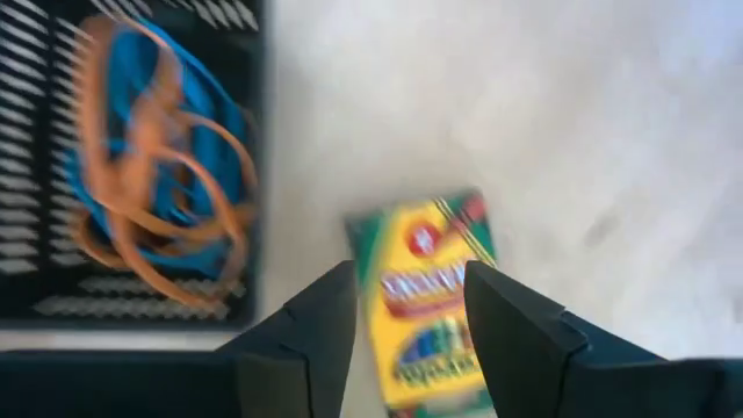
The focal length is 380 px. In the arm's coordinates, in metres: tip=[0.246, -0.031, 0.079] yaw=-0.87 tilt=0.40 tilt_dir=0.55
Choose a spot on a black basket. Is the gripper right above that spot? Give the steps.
Black basket: at (63, 292)
Going straight down, the gripper lands at: (385, 258)
Offset right in the image ~ -0.144 m
Offset up in the image ~ -0.013 m
Image right, in the arm's axes = (cos(yaw), sin(yaw)) = (cos(-0.87), sin(-0.87)) = (0.645, -0.764)
Image up, in the arm's axes = (-sin(yaw), cos(yaw)) = (0.764, 0.645)
Move = offset right * image right + offset up * image up = -0.144 * (0.645, -0.764) + (-0.013) * (0.764, 0.645) = (-0.103, 0.102) m
Target = tip + move = (0.246, -0.031) + (-0.103, 0.102) = (0.143, 0.071) m
Length of the move = sqrt((-0.103)**2 + 0.102**2) = 0.145 m
Lined up (within 0.02 m)? 0.145 >= 0.02, so no
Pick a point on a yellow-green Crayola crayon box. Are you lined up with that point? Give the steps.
Yellow-green Crayola crayon box: at (416, 239)
Going straight down, the gripper lands at: (385, 258)
Offset right in the image ~ 0.016 m
Offset up in the image ~ 0.009 m
Image right, in the arm's axes = (cos(yaw), sin(yaw)) = (cos(-0.87), sin(-0.87)) = (0.645, -0.764)
Image up, in the arm's axes = (-sin(yaw), cos(yaw)) = (0.764, 0.645)
Move = offset right * image right + offset up * image up = 0.016 * (0.645, -0.764) + 0.009 * (0.764, 0.645) = (0.017, -0.006) m
Target = tip + move = (0.246, -0.031) + (0.017, -0.006) = (0.263, -0.037) m
Length of the move = sqrt(0.017**2 + (-0.006)**2) = 0.018 m
Lined up (within 0.02 m)? 0.018 < 0.02, so yes
